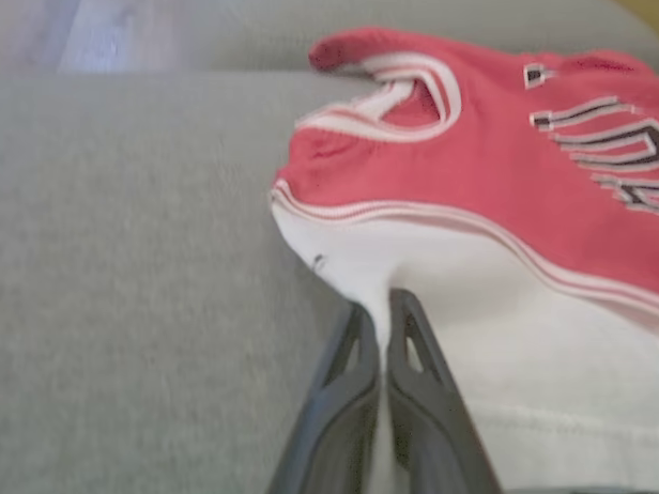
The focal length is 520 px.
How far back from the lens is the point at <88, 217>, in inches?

I'd estimate 7.6 in.

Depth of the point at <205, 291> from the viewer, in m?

The point at <205, 291> sits about 0.169 m away.

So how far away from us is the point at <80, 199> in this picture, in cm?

20.2 cm.

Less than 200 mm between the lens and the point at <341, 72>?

No

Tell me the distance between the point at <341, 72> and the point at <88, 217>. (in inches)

Roughly 7.8 in in a straight line.

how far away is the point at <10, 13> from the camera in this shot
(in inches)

51.0 in, roughly.

